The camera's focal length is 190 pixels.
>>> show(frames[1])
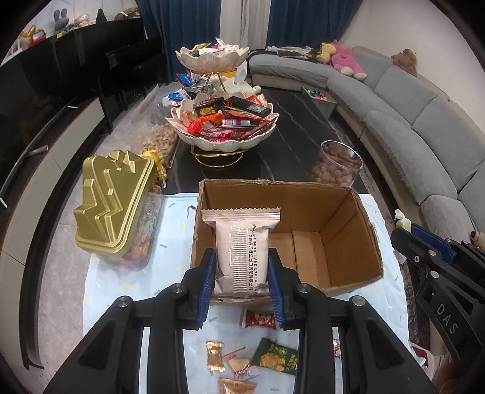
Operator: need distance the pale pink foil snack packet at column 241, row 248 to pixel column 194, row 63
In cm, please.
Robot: 44.4 cm
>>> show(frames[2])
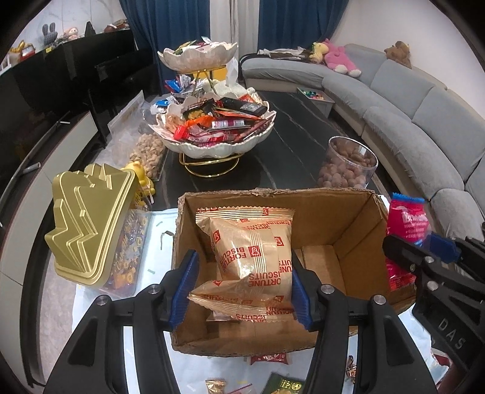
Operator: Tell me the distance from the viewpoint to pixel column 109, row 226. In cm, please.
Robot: 21.4 cm
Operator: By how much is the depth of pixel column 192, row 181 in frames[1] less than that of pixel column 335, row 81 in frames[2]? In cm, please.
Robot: 71.3 cm
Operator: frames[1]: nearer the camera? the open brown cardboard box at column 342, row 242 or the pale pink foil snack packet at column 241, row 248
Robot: the pale pink foil snack packet
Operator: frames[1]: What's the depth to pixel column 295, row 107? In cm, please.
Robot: 72.3 cm
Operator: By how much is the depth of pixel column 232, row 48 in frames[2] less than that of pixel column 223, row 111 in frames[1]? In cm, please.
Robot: 11.2 cm
